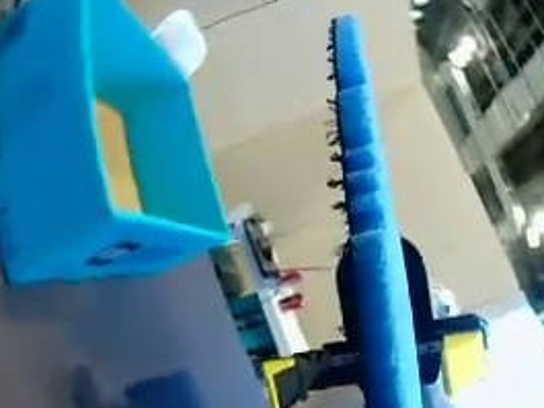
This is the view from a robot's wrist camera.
Which is farther out, the surface at (79, 341) or the surface at (485, 134)?
=> The surface at (485, 134).
i need the depth for the surface at (278, 9)
Report lengths in feet.
=> Approximately 7.6 feet.
depth of the surface at (259, 87)
Report lengths in feet.
=> Approximately 8.5 feet.
Looking at this photo, what's the depth of the surface at (311, 150)? Report lengths in feet.
=> Approximately 8.7 feet.
Please estimate how far the surface at (175, 269) lies from the surface at (79, 341). Report lengths in feet.
=> Approximately 1.2 feet.
Quick one: depth of the surface at (175, 269)? Report lengths in feet.
=> Approximately 2.6 feet.
Is the surface at (140, 140) in excess of 4 feet from the lens? Answer yes or no.
=> No.
